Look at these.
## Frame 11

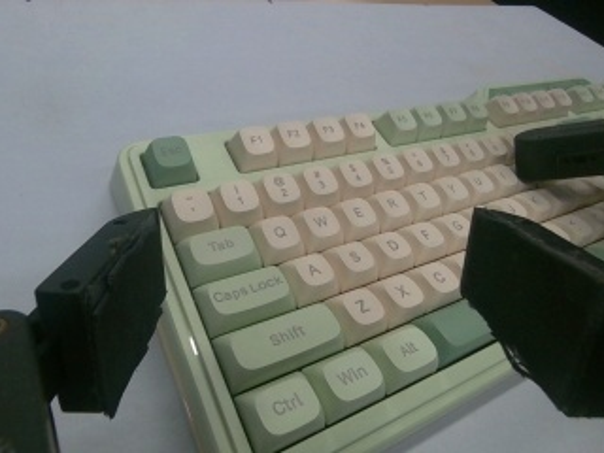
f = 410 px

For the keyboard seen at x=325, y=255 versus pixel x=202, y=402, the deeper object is the keyboard seen at x=325, y=255.
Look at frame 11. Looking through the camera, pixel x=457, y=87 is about 350 mm away.
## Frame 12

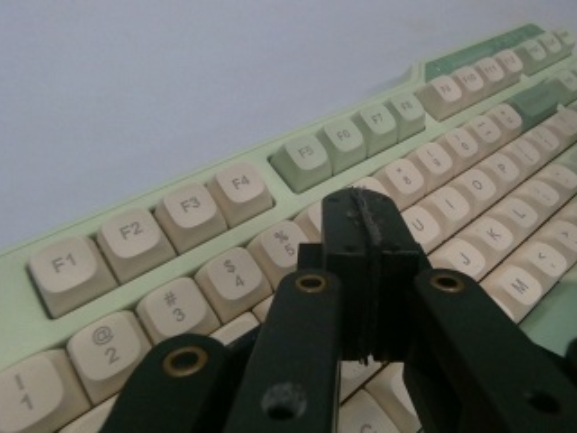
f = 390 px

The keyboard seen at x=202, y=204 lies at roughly 126 mm from the camera.
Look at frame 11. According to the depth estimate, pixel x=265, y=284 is 137 mm from the camera.
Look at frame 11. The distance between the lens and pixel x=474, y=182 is 206 mm.
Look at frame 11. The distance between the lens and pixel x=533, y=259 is 82 mm.
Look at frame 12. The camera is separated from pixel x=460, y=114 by 184 mm.
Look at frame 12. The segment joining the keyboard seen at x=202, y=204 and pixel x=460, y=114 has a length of 133 mm.
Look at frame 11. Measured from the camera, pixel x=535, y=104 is 267 mm away.
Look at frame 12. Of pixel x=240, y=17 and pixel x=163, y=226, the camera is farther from pixel x=240, y=17.
